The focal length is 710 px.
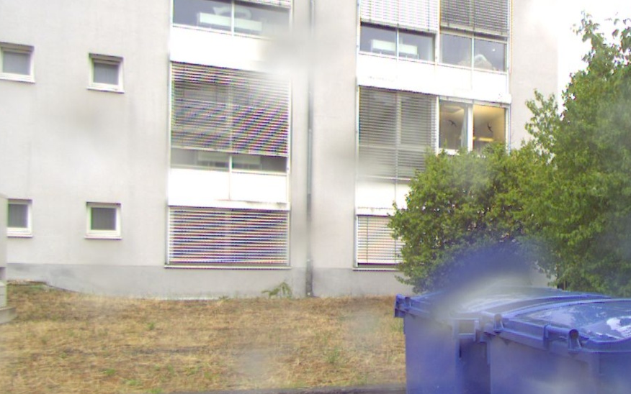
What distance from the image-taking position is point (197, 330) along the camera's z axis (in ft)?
27.0

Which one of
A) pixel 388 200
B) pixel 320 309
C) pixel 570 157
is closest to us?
pixel 570 157

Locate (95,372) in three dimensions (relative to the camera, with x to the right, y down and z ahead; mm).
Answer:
(-1566, 1231, 5378)

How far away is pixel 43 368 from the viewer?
550cm

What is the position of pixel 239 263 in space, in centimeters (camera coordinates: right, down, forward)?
(-170, 150, 1686)

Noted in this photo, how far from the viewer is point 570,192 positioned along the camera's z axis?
806cm

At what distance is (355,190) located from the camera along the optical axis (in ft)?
58.4

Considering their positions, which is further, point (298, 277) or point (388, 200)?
point (298, 277)

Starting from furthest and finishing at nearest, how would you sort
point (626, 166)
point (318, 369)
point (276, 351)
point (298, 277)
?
point (298, 277) > point (626, 166) > point (276, 351) > point (318, 369)

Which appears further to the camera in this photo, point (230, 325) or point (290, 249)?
point (290, 249)

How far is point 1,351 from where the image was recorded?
6.50 m

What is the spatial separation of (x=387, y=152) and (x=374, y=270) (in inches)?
116

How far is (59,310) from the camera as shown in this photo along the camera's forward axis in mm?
10896

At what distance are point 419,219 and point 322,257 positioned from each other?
4.35 metres

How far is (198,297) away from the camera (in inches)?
535

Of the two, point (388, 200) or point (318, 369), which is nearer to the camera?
point (318, 369)

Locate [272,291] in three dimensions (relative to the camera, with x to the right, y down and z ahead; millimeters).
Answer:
(-917, 2014, 15925)

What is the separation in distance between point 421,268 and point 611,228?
4.78 meters

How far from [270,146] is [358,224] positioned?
9.08 feet

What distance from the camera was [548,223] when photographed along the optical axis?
9.57 m

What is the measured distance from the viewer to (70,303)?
11516 millimetres

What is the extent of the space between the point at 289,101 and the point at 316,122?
0.77 m

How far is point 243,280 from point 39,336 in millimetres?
9236
